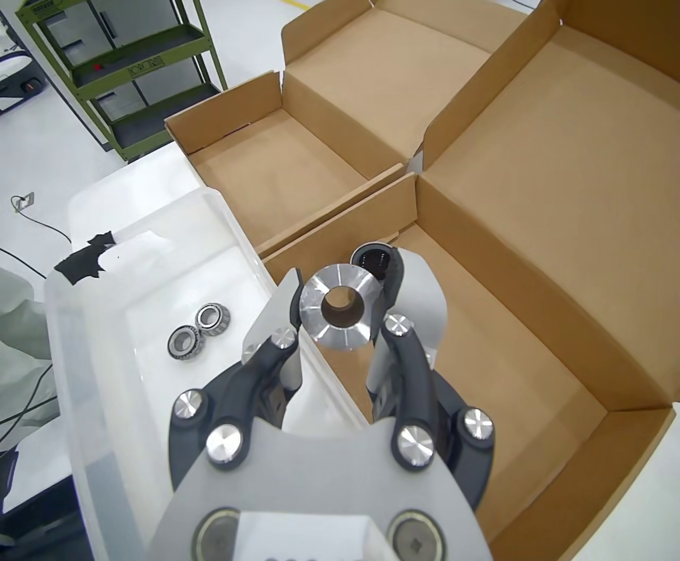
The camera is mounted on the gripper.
[INFO] direct distance the silver bushing @ column 340, row 313–the surface at column 244, row 525: 8.1 cm
[INFO] dist the surface at column 255, row 410 to the surface at column 192, row 124: 48.4 cm
[INFO] the surface at column 192, row 124 compared to the silver bushing @ column 340, row 313, nearer: The silver bushing @ column 340, row 313
[INFO] the surface at column 227, row 34 camera depth: 203.6 cm
[INFO] depth margin the surface at column 326, row 357 over the surface at column 244, row 525: 22.8 cm
[INFO] the surface at column 255, row 410 camera range: 6.8 cm
[INFO] camera-to-surface at column 519, row 461 distance: 21.2 cm
[INFO] estimated depth of the surface at column 81, row 134: 156.8 cm
